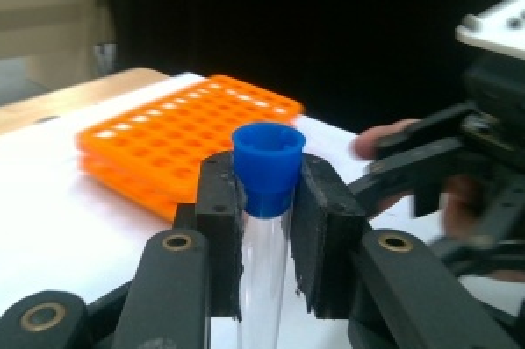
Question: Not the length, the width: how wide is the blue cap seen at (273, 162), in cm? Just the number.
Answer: 1.7

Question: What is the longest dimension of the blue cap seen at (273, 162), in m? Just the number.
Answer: 0.027

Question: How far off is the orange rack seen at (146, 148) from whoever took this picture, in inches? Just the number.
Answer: 12.9

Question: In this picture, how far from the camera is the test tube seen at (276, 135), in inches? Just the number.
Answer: 4.2

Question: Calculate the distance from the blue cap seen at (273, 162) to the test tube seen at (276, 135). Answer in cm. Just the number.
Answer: 1.7

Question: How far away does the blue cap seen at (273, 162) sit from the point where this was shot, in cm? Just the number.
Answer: 9.3

